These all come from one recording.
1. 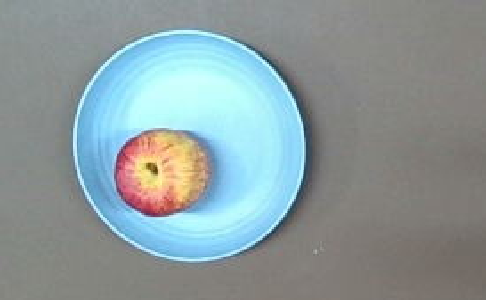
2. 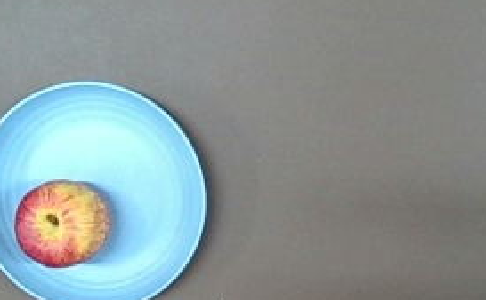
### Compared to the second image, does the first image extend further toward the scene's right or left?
left

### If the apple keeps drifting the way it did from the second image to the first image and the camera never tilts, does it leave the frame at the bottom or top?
top

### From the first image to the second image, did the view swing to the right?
yes

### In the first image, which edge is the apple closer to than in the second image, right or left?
right

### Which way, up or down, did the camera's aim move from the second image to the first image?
down

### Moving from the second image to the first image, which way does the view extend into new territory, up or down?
down

